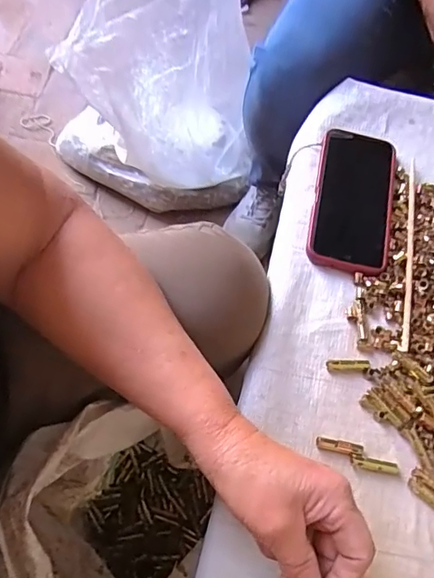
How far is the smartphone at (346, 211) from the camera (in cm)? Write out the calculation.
Edge pixels: (362, 135), (345, 272)
Real span across the line of sight ≈ 14.4 cm
Span in the image = √((362 − 345)² + (272 − 135)²) = 138 px
Focal length ≈ 490 px
Depth = focal length × real span ÷ span in the image = 490 × 14.4 ÷ 138 = 51.1 cm
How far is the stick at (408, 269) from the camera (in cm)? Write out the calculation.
Edge pixels: (413, 163), (404, 352)
Real span across the line of sight ≈ 18.9 cm
Span in the image = √((413 − 404)² + (352 − 163)²) = 189 px
Depth = focal length × real span ÷ span in the image = 490 × 18.9 ÷ 189 = 49.0 cm
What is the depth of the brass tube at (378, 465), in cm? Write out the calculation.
Edge pixels: (350, 461), (399, 470)
Real span across the line of sight ≈ 4.3 cm
Span in the image = √((399 − 350)² + (470 − 461)²) = 50 px
Depth = focal length × real span ÷ span in the image = 490 × 4.3 ÷ 50 = 42.1 cm
